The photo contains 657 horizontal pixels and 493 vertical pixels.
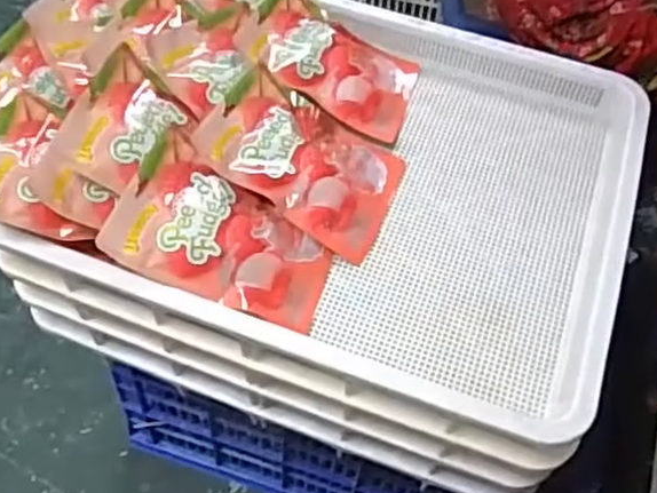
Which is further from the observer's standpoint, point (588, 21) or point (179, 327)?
point (588, 21)

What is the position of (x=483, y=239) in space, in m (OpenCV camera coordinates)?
(0.170, -0.008, 0.808)

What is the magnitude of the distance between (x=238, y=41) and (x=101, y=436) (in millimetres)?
777

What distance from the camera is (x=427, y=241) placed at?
80.2cm

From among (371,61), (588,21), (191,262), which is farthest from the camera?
(588,21)

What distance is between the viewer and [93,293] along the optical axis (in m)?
0.74

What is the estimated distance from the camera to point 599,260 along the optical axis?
2.501ft

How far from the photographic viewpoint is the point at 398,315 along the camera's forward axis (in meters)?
0.76

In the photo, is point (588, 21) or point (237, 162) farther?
point (588, 21)

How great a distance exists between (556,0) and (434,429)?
27.46 inches

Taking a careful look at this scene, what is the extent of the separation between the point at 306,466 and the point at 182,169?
553 mm

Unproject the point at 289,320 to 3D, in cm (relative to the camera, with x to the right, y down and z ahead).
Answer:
(-3.8, 7.1, 70.9)

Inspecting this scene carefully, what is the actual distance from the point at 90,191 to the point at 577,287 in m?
0.50

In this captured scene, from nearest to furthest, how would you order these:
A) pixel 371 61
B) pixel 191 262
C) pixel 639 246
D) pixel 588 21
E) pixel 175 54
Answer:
pixel 191 262 → pixel 175 54 → pixel 371 61 → pixel 588 21 → pixel 639 246

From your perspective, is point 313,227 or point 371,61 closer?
point 313,227

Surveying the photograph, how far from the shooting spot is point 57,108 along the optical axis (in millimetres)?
769

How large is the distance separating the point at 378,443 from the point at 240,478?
53.1 centimetres

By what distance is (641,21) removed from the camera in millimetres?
1086

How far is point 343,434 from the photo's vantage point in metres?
0.80

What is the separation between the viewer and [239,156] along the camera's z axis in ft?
2.51

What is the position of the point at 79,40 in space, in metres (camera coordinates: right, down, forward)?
(-0.268, -0.222, 0.794)

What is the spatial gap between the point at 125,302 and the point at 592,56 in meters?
0.79

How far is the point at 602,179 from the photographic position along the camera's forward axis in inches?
32.96
